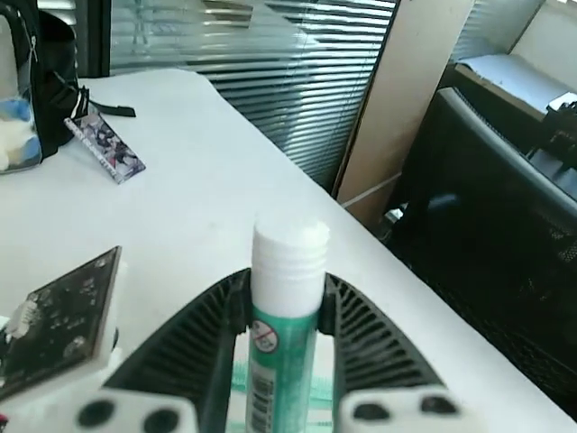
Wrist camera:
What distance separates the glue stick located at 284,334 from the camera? 12.5 cm
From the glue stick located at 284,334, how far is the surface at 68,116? 48.5 cm
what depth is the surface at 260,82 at 96.4 cm
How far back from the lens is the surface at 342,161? 126.3 cm
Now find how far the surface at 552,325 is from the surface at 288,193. 42.6 cm
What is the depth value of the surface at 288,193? 60.1 cm
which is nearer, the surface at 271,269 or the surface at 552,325 the surface at 271,269
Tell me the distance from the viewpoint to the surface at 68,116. 49.4 cm
